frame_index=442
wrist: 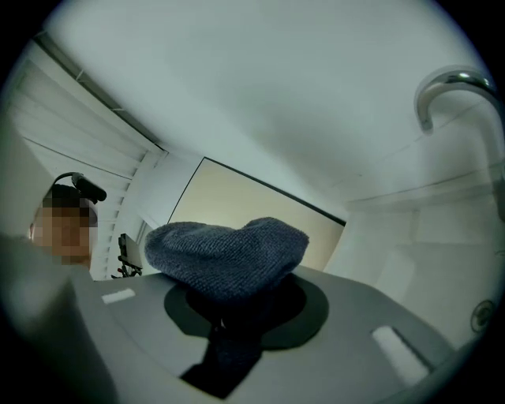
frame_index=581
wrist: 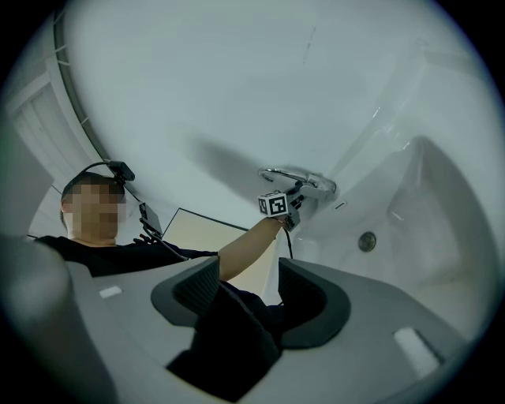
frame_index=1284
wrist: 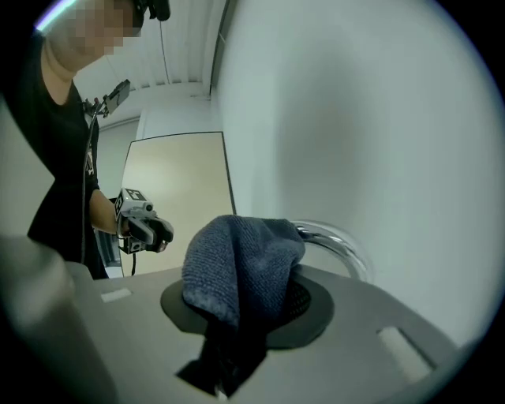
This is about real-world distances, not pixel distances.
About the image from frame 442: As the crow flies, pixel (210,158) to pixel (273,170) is 68.1 centimeters.
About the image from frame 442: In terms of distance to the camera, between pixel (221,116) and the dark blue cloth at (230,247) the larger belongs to pixel (221,116).
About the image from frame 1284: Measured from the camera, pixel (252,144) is 46.2 centimeters away.
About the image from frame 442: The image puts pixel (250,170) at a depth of 82.6 centimeters.
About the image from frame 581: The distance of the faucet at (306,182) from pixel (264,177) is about 20.2 centimeters.
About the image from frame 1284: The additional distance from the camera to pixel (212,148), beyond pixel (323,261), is 77.5 centimeters.
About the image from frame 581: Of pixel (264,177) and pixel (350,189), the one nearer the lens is pixel (350,189).
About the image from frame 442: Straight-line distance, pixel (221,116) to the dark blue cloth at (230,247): 51.9 centimeters.
